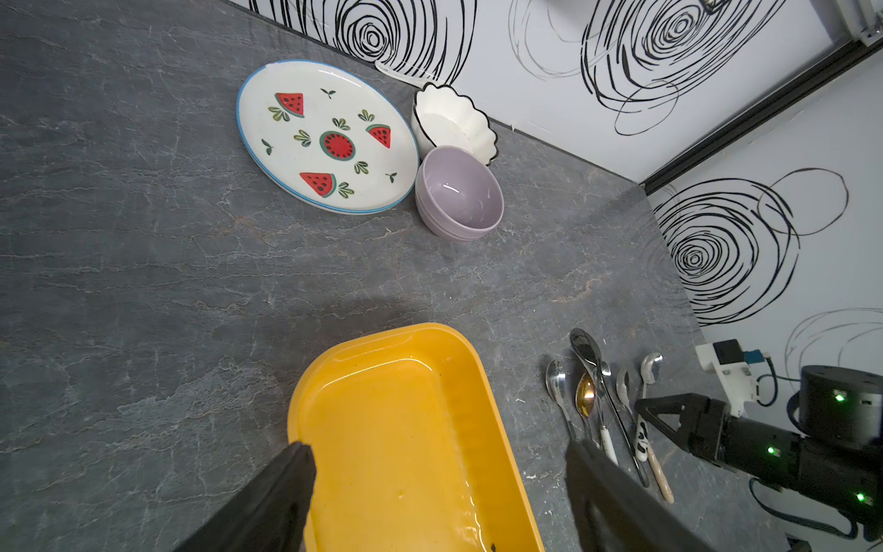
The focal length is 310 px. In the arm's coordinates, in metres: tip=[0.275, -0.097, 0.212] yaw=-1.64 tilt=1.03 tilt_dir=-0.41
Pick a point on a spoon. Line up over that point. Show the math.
Spoon: pixel (556, 376)
Spot straight below the gripper: (321, 451)
Offset right in the image ~ 0.281 m
Offset up in the image ~ 0.078 m
Image right, in the arm's axes = (cos(yaw), sin(yaw)) = (cos(-1.64), sin(-1.64)) = (-0.069, -0.998)
Image up, in the arm's axes = (-sin(yaw), cos(yaw)) = (0.998, -0.069)
Move = offset right * image right + offset up * image up = 0.281 * (-0.069, -0.998) + 0.078 * (0.998, -0.069) = (0.058, -0.286) m
Target = tip + move = (0.275, -0.097) + (0.058, -0.286) = (0.333, -0.383) m
Distance to move = sqrt(0.058**2 + (-0.286)**2) = 0.292 m
Lined up before the move (within 0.02 m)? 0.292 >= 0.02, so no
